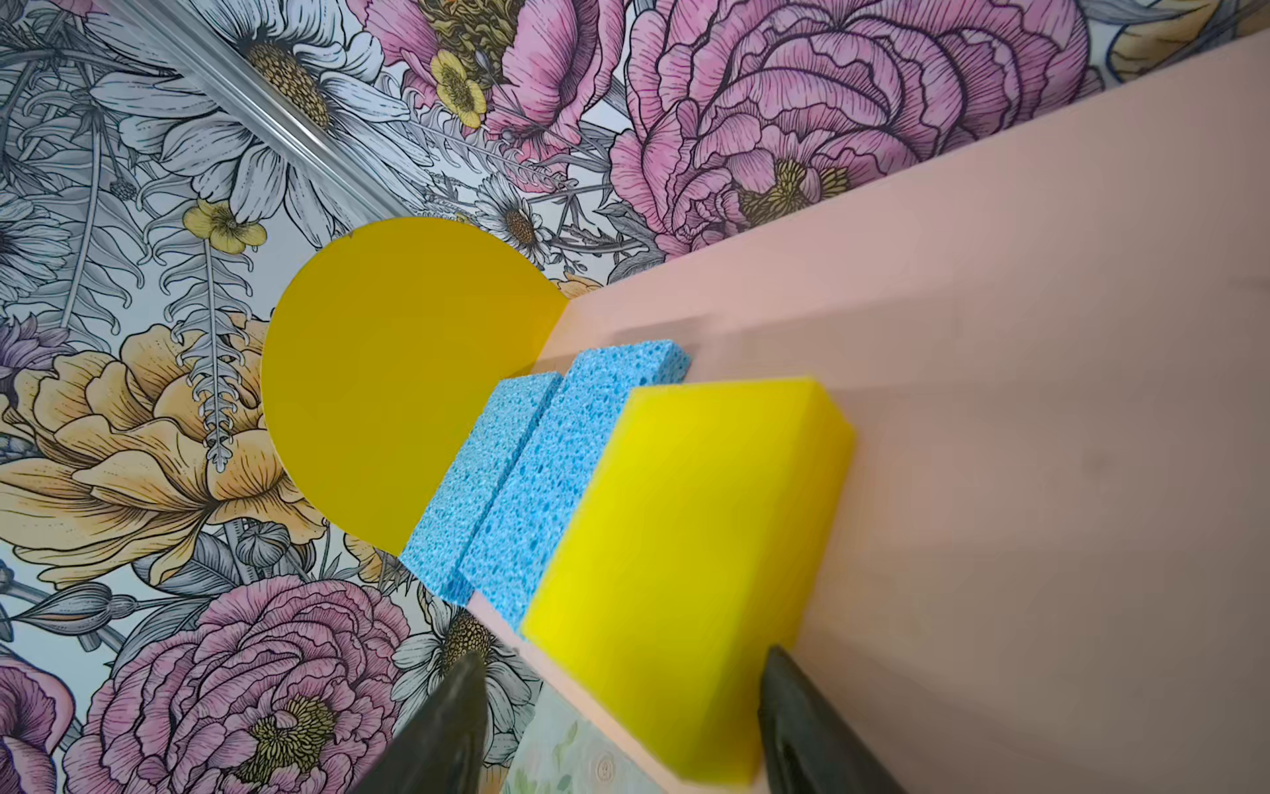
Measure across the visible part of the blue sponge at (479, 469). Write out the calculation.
Actual span ≈ 12.2 cm
Opposite edges: (429, 590), (518, 378)
Apparent span = √((518 − 429)² + (590 − 378)²) = 230 px
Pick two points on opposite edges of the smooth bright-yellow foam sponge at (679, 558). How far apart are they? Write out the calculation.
Actual span ≈ 6.8 cm
Opposite edges: (570, 525), (807, 597)
Apparent span = √((807 − 570)² + (597 − 525)²) = 248 px
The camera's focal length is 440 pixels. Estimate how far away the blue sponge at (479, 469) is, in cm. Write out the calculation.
Depth = focal length × actual span / apparent span = 440 × 12.2 / 230 = 23.3 cm
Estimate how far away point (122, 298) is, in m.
0.468
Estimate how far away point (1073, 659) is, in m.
0.074
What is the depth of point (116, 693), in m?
0.459
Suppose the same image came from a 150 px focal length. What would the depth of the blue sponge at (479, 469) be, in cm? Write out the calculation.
Depth = focal length × actual span / apparent span = 150 × 12.2 / 230 = 8.0 cm
